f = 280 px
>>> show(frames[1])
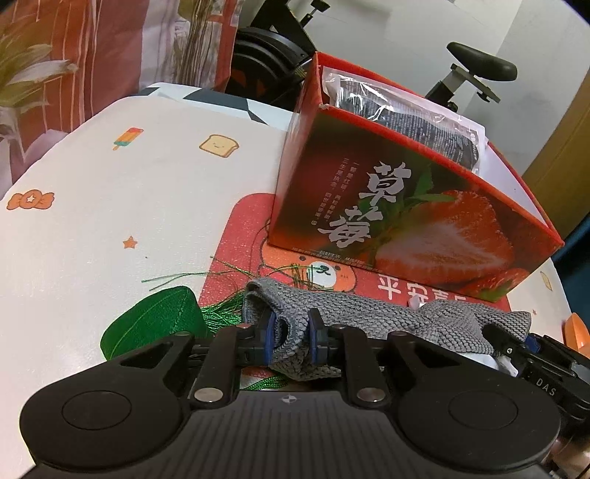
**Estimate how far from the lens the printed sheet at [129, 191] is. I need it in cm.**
21.9

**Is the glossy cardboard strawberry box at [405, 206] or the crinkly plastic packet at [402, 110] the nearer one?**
glossy cardboard strawberry box

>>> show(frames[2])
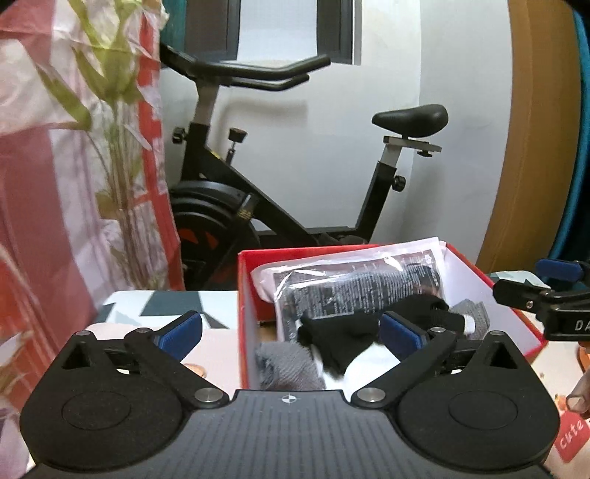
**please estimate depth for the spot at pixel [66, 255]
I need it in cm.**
30.0

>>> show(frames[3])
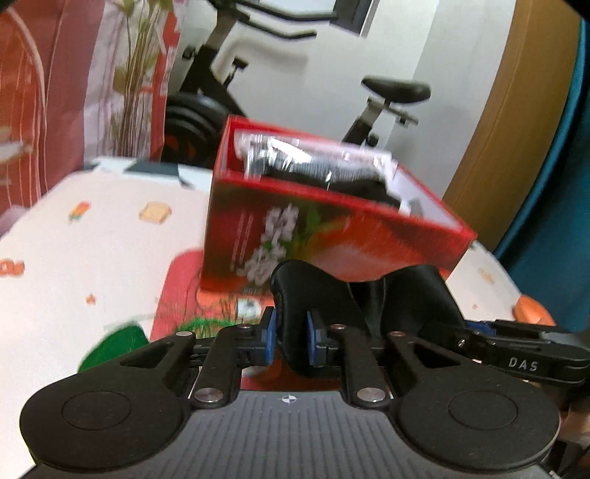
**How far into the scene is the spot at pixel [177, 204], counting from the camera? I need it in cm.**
37.2

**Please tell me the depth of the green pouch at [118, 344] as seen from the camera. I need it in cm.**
14.1

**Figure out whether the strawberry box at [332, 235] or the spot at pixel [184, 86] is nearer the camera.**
strawberry box at [332, 235]

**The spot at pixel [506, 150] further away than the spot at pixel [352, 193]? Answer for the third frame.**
yes

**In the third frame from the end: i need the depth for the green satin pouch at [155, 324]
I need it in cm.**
11.4

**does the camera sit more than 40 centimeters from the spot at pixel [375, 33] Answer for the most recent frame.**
yes

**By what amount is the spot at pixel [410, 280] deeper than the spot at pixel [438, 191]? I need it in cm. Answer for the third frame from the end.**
8.1

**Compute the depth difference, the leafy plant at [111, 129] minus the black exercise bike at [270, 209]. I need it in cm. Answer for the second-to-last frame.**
-45.4

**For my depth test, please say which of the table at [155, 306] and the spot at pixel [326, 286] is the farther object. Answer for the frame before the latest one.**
table at [155, 306]

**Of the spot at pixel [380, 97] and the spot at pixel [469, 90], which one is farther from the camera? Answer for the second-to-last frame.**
spot at pixel [380, 97]

